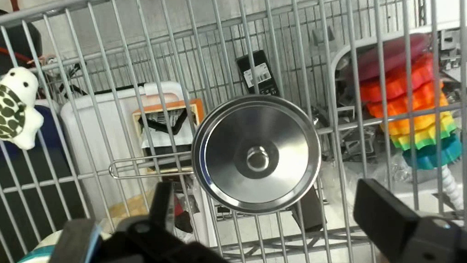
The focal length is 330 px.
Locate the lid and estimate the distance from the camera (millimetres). [256, 130], 277 millimeters
